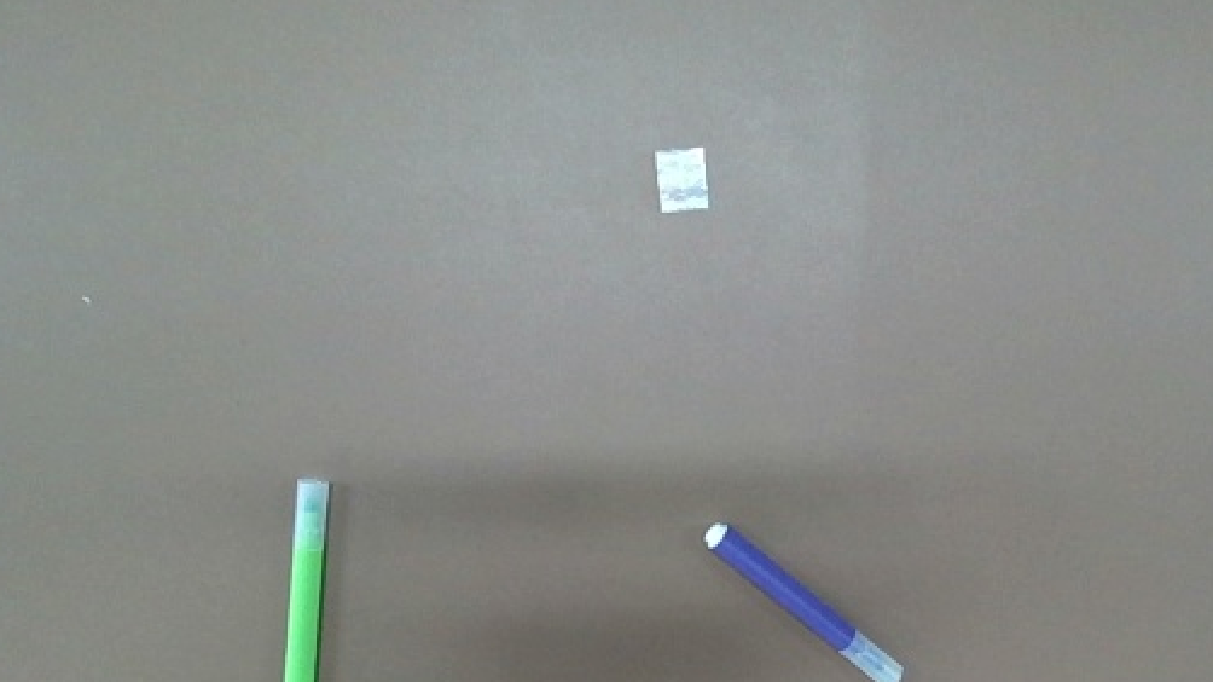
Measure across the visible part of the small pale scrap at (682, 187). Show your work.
True span ≈ 3.0 cm
Endpoints: (679, 148), (684, 210)
Span in pixels = sqrt((684 - 679)^2 + (210 - 148)^2) = 62 px
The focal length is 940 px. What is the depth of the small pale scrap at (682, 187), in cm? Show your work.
Depth = focal length * true span / span in pixels = 940 * 3.0 / 62 = 45.5 cm
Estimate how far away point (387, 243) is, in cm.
46.4
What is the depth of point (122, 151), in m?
0.452
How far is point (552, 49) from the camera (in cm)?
45.0
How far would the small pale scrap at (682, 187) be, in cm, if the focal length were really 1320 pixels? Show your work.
Depth = focal length * true span / span in pixels = 1320 * 3.0 / 62 = 63.9 cm
